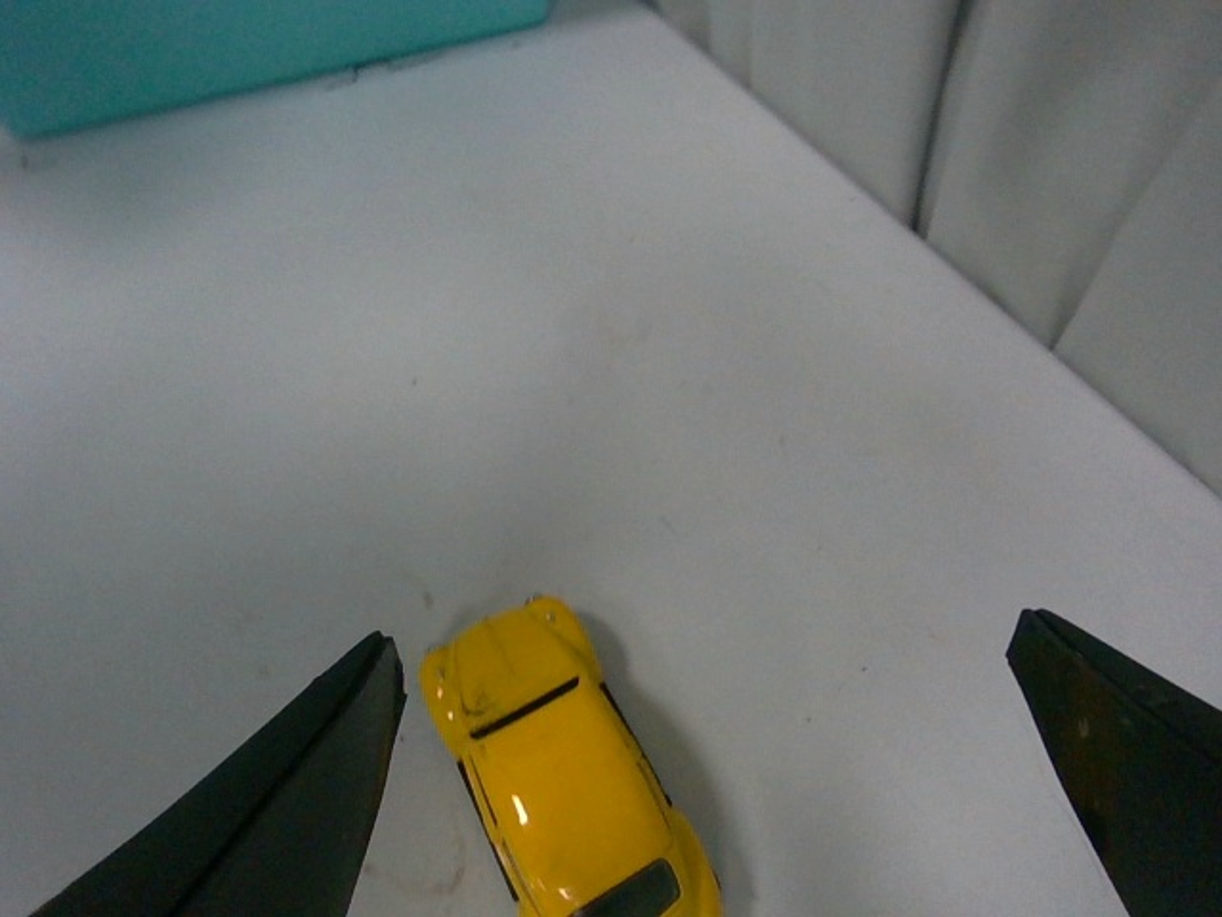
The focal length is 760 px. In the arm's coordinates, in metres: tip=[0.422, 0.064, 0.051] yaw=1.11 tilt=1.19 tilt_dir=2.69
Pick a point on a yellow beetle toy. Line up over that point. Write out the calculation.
Yellow beetle toy: pixel (560, 768)
Where the gripper would land: (645, 812)
Error right in the picture ~ -0.019 m
Error up in the picture ~ 0.009 m
Picture right, in the arm's axes = (cos(yaw), sin(yaw)) = (cos(1.11), sin(1.11)) = (0.445, 0.896)
Picture up, in the arm's axes = (-sin(yaw), cos(yaw)) = (-0.896, 0.445)
Move = error right * picture right + error up * picture up = -0.019 * (0.445, 0.896) + 0.009 * (-0.896, 0.445) = (-0.017, -0.013) m
New position = tip + move = (0.422, 0.064) + (-0.017, -0.013) = (0.405, 0.051) m
Distance to move = sqrt((-0.017)**2 + (-0.013)**2) = 0.021 m
Lined up before moving (within 0.02 m)? 0.021 >= 0.02, so no
